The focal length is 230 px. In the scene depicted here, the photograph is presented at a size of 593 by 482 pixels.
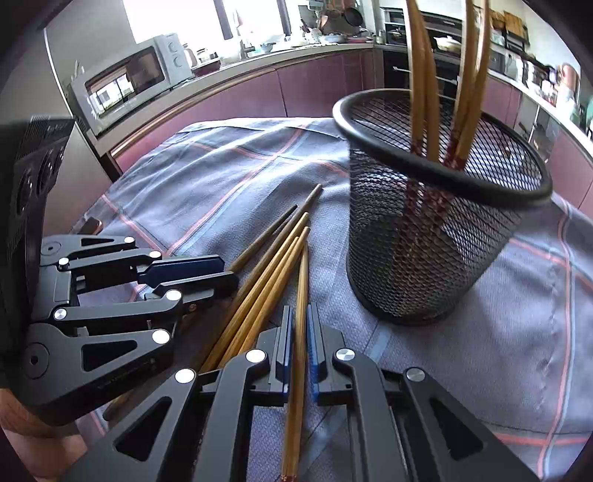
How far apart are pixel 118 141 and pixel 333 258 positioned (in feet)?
2.012

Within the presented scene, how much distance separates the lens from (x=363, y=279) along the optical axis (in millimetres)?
113

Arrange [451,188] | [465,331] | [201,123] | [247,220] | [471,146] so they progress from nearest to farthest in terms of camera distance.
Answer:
1. [451,188]
2. [471,146]
3. [465,331]
4. [247,220]
5. [201,123]

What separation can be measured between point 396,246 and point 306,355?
0.072m

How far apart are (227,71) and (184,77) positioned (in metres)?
0.209

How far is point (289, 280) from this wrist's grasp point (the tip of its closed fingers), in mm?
26

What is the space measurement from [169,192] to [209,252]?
0.130 metres

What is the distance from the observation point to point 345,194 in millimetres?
177

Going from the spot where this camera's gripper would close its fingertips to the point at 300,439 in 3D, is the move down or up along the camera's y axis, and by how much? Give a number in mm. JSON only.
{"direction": "down", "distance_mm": 53}

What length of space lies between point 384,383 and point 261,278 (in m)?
0.099

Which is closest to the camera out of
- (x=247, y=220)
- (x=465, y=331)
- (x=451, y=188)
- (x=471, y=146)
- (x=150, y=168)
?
(x=451, y=188)

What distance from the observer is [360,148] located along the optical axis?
0.056 m

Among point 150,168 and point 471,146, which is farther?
point 150,168

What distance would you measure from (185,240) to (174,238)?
14 mm

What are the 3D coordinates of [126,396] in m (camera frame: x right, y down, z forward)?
(-0.122, 0.099, 0.104)

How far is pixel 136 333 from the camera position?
0.074 meters

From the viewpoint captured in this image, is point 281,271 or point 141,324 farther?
point 281,271

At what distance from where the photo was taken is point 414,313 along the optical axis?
104mm

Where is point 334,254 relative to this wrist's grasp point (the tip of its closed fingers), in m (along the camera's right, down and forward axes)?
(0.023, -0.038, 0.019)

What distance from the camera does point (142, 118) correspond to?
0.413 m

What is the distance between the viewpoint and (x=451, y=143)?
0.264 ft

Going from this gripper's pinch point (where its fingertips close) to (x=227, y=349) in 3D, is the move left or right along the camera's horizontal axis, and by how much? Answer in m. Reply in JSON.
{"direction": "left", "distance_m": 0.041}

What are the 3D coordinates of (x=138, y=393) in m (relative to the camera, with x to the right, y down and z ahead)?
(-0.109, 0.093, 0.106)

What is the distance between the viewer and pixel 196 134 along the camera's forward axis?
32.0cm

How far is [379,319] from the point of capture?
118mm

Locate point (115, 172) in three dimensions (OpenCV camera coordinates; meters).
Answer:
(-0.472, -0.219, 0.419)

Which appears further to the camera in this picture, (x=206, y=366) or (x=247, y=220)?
(x=247, y=220)
